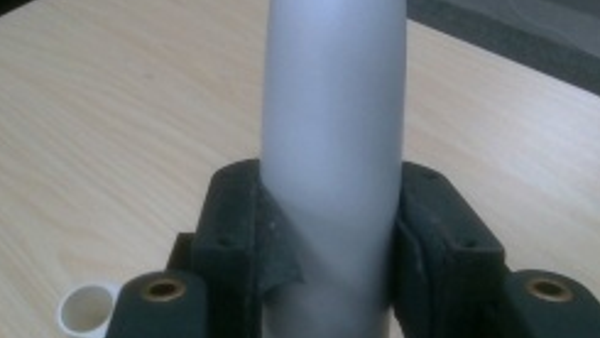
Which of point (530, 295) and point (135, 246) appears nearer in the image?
point (530, 295)

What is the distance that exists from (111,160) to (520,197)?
11.06 inches

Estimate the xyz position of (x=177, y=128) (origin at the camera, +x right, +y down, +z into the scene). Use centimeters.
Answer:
(-9.2, -3.0, 39.7)

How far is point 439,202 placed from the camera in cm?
8.7

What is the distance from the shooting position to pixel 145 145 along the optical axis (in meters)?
0.384

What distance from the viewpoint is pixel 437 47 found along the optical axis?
459mm

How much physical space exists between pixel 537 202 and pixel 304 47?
0.312 metres

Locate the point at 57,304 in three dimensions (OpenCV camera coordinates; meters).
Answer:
(-0.141, 0.079, 0.302)

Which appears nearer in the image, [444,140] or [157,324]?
[157,324]

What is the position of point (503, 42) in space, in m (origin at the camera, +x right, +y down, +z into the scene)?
(0.541, -0.338, 1.446)

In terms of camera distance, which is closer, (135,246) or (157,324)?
(157,324)

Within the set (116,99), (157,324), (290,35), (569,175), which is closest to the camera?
(157,324)

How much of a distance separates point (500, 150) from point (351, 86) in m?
0.327

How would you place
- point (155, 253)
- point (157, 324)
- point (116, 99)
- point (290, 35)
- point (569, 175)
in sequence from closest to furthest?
point (157, 324) < point (290, 35) < point (155, 253) < point (569, 175) < point (116, 99)

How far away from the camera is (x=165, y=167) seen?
1.218 ft

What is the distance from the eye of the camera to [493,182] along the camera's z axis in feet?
1.191

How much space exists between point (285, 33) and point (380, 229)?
3.5 cm

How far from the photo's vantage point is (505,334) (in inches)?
2.69

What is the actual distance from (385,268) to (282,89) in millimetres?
35

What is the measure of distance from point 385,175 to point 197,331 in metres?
0.042

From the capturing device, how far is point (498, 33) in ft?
4.832

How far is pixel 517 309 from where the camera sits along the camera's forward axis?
0.066 m

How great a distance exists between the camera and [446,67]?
0.443 m
